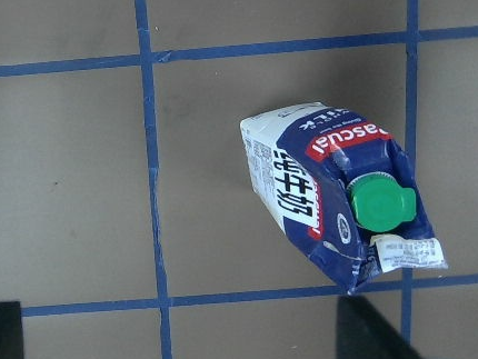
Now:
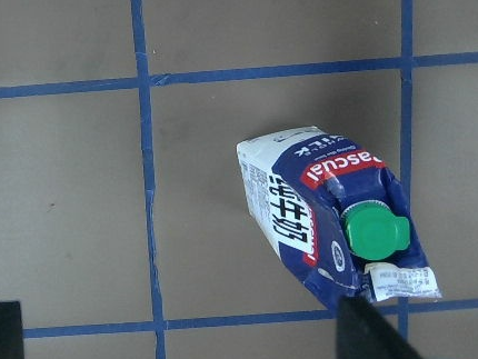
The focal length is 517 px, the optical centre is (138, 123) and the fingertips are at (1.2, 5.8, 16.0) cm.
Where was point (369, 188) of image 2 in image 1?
[375, 160]
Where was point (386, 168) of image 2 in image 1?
[392, 140]
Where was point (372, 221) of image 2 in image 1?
[379, 193]
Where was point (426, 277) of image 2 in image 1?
[432, 248]
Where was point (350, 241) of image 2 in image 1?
[356, 213]
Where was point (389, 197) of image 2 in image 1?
[395, 169]
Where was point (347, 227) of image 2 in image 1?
[353, 199]
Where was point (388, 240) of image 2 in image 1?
[394, 212]
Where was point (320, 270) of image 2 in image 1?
[326, 243]
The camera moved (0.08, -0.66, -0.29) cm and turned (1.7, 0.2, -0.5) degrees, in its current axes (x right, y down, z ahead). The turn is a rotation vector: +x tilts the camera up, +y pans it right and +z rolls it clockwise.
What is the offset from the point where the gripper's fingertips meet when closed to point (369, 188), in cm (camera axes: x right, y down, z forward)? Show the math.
Match in image 1: (375, 160)
Lens distortion: small
Corrected for the turn = (375, 160) rotated by (-1.7, -0.2, 0.5) degrees = (373, 177)
Disparity in y = 177 - 188 = -11 px
Pixels from centre = 177 - 123 = 54 px
Depth = (focal length × move down - pixels from centre × move ahead) / disparity = (517 × (-0.66) - 54 × (-0.29)) / (-11) = (-341.22 - (-15.66)) / (-11) = -325.56 / (-11) = 29.6 cm
Right of the camera = (x - centre x) × depth / focal length = (369 - 138) × 29.6 / 517 = 13.2 cm
Down from the camera = (y - centre y) × depth / focal length = (188 - 123) × 29.6 / 517 = 3.7 cm
From the fingertips = (right, down, depth) - fingertips = (13.2, 3.7, 29.6) - (1.2, 5.8, 16.0) = (12.0, -2.1, 13.6) cm
Would the fingertips close on that exact spot? no
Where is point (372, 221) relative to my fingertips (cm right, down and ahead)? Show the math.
Match in image 1: (379, 193)
Lens distortion: small, but the parallax is too slight for a reliable depth
Estimated depth ≈ 29.1 cm
Right of the camera = (x - centre x) × depth / focal length = (372 - 138) × 29.1 / 517 = 13.2 cm
Down from the camera = (y - centre y) × depth / focal length = (221 - 123) × 29.1 / 517 = 5.5 cm
From the fingertips = (right, down, depth) - fingertips = (13.2, 5.5, 29.1) - (1.2, 5.8, 16.0) = (12.0, -0.3, 13.1) cm
Would the fingertips close on that exact spot? no
